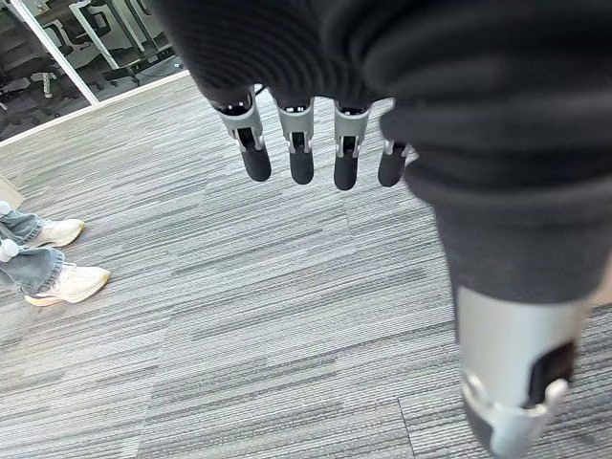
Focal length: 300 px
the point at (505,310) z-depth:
0.061m
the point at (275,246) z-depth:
0.713m
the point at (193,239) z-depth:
0.818m
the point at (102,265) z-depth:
0.853m
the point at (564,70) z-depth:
0.042m
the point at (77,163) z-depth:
1.416m
